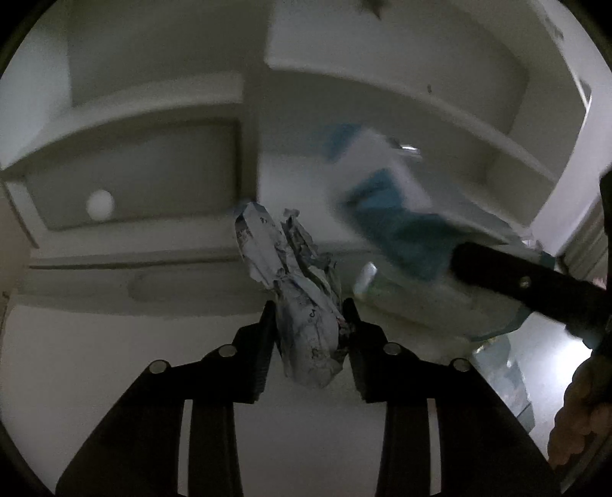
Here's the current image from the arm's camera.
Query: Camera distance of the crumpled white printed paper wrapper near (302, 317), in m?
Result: around 0.093 meters
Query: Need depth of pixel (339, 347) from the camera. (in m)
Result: around 0.092 meters
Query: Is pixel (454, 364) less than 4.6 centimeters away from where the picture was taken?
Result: nope
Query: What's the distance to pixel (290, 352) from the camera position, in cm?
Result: around 9.3 centimeters
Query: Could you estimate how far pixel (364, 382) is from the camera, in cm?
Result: around 6.7 centimeters
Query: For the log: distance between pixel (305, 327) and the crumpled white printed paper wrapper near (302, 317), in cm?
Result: around 0.4 centimeters
